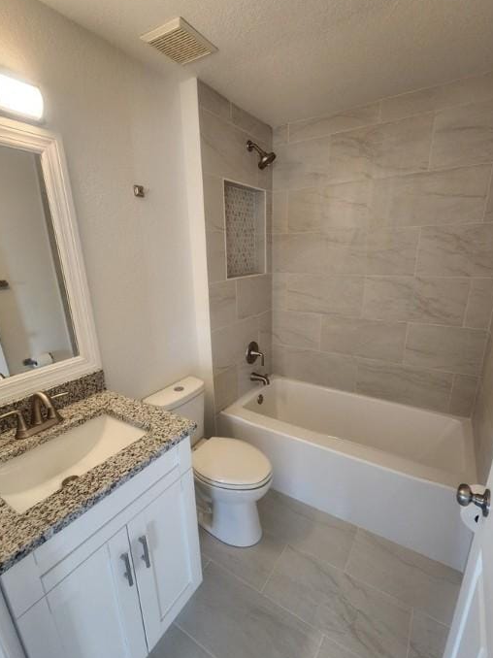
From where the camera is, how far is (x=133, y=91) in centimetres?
145

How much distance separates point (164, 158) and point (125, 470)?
1.47 metres

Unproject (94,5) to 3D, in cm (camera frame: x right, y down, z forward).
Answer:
(-53, -112, 114)

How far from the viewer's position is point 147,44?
134 cm

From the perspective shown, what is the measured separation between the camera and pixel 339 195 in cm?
211

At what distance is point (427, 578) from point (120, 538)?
4.68ft

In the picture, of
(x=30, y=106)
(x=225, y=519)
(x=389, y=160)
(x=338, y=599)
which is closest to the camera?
(x=30, y=106)

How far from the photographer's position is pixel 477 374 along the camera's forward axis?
1899mm

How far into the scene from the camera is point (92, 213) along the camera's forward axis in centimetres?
134

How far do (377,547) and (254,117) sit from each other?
2.60m

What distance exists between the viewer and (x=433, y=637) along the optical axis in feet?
3.97

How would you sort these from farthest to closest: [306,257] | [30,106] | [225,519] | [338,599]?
[306,257] > [225,519] > [338,599] > [30,106]

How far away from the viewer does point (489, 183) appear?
1.71m

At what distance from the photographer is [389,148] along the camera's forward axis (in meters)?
1.91

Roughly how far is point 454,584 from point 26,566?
5.73 feet

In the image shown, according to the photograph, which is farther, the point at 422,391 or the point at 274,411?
the point at 274,411

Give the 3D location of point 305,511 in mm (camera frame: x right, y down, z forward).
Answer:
(344, 1082, 1813)

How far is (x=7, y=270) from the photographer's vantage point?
1115 millimetres

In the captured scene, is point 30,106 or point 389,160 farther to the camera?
point 389,160

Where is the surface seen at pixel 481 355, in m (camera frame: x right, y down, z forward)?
(1.39, 0.16, 1.87)

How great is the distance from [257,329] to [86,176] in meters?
1.46

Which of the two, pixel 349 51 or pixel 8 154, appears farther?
pixel 349 51

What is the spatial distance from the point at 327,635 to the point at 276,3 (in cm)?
238
